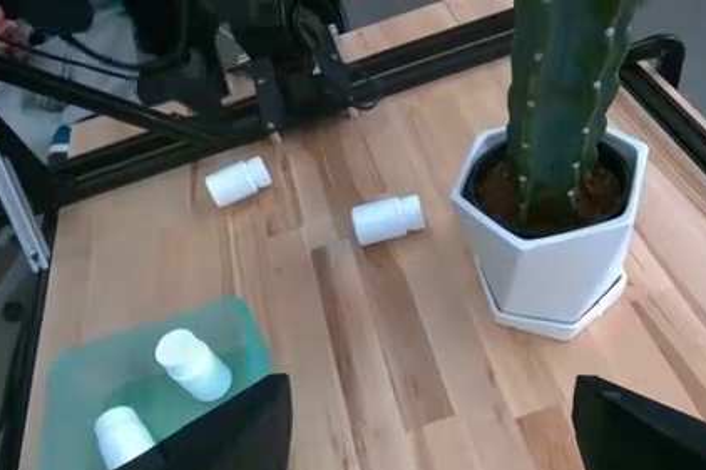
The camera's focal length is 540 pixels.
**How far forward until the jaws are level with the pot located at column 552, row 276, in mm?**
279 millimetres

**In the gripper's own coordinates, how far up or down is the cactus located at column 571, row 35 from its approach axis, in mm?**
88 millimetres up

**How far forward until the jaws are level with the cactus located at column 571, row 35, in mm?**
221 millimetres

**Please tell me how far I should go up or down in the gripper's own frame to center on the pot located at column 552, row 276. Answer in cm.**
6.5 centimetres down

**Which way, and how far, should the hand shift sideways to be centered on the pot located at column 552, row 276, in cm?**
10.8 centimetres to the right

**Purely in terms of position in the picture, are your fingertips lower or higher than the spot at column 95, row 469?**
higher

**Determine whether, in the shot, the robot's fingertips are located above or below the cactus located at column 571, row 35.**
below

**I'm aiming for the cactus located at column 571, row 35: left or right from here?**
right

